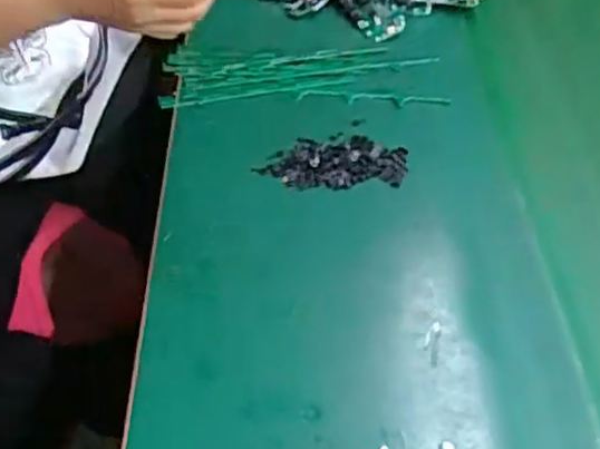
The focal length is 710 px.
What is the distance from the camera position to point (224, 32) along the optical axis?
0.752 metres

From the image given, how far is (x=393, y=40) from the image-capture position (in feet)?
2.470

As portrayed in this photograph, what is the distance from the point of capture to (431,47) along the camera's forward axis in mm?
743

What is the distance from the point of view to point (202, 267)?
0.527 metres

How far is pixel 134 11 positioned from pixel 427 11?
1.174 feet

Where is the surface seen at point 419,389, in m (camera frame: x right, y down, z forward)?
(0.078, 0.108, 0.453)

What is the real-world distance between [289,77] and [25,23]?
0.242 metres

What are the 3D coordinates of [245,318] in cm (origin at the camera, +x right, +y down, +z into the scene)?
(-4.0, 6.8, 50.3)

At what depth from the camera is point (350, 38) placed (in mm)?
759

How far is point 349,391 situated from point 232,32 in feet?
1.441

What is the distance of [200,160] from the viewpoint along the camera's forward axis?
61.1cm

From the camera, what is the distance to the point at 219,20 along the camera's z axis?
2.521 ft

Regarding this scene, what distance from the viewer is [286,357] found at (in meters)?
0.477

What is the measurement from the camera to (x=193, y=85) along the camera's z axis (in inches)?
27.51

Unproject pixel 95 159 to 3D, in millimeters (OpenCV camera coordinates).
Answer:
(-247, -76, 854)

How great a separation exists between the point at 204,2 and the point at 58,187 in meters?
0.378

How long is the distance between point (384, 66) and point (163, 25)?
231 millimetres
